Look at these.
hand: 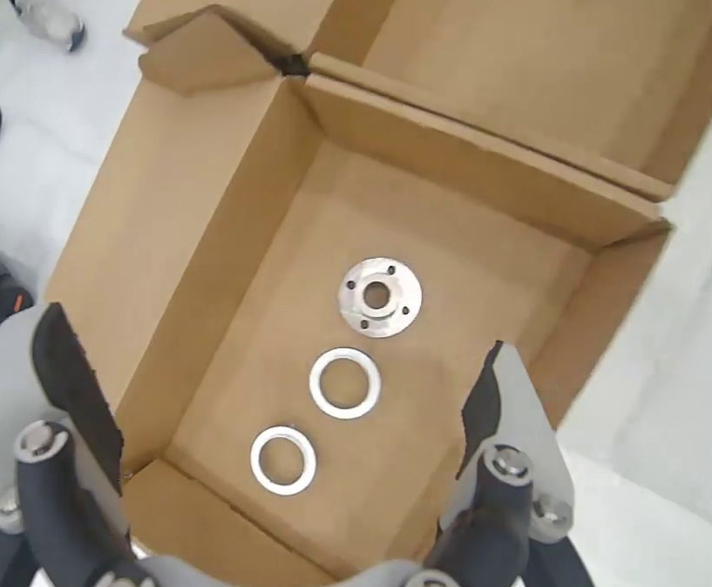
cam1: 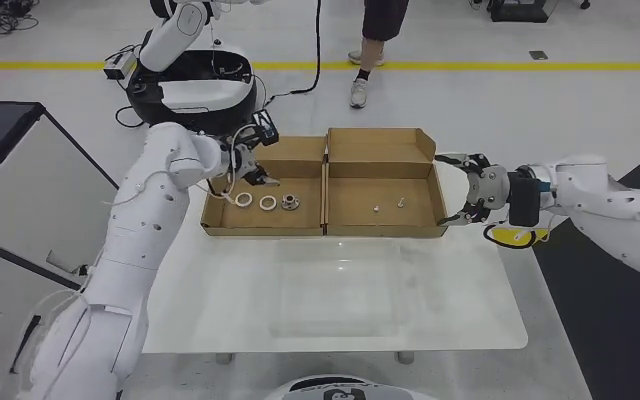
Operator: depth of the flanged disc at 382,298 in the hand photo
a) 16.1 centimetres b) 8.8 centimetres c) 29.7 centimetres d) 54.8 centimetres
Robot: c
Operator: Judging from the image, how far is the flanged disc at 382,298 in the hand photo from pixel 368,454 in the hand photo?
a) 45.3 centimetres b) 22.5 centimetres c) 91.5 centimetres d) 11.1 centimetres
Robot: d
